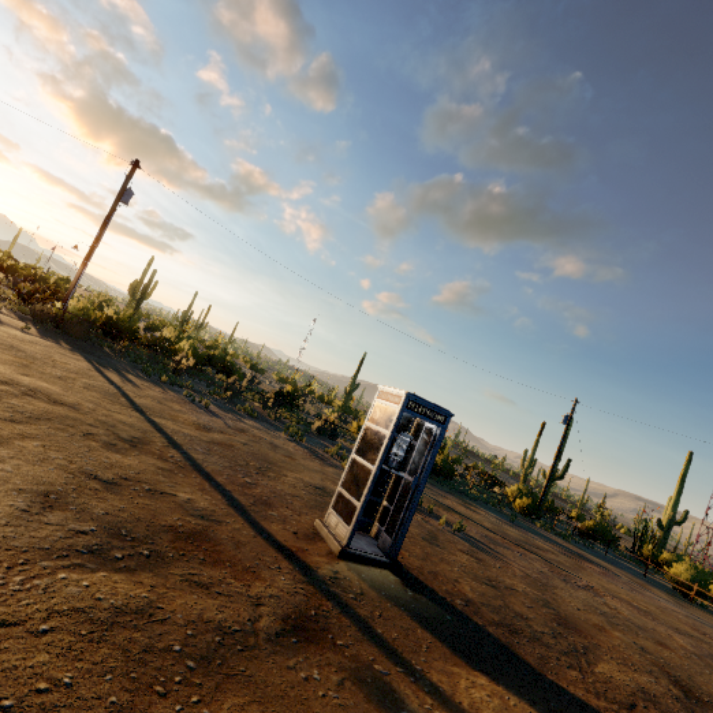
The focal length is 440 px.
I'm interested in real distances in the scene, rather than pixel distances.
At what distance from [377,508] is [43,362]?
919cm

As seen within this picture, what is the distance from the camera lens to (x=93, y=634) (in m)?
3.09

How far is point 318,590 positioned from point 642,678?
5756 mm

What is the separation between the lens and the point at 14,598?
3148 millimetres

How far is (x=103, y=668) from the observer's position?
2830mm

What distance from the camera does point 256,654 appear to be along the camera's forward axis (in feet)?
11.8

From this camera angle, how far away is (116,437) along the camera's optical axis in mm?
7775

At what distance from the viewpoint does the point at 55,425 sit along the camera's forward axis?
7030 millimetres

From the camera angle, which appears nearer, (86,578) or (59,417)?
(86,578)

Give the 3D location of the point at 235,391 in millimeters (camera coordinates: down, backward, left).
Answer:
(1805, -21623, 5884)

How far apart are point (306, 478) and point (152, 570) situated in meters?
7.09

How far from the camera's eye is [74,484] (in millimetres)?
5275

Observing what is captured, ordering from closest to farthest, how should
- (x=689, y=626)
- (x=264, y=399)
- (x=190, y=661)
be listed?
(x=190, y=661), (x=689, y=626), (x=264, y=399)

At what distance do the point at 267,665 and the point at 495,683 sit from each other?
8.88 ft

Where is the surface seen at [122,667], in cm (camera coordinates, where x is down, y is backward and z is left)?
(206, -290, 154)

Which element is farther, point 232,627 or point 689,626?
point 689,626

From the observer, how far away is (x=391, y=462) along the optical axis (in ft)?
25.3

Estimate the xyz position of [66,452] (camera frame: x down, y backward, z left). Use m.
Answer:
(1.35, -6.12, 3.98)

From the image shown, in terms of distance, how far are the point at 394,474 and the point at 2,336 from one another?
446 inches

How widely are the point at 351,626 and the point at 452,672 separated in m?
1.16

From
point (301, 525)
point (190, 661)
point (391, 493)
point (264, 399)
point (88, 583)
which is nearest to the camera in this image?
point (190, 661)

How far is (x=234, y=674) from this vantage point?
10.7ft

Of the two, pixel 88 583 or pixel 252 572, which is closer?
pixel 88 583
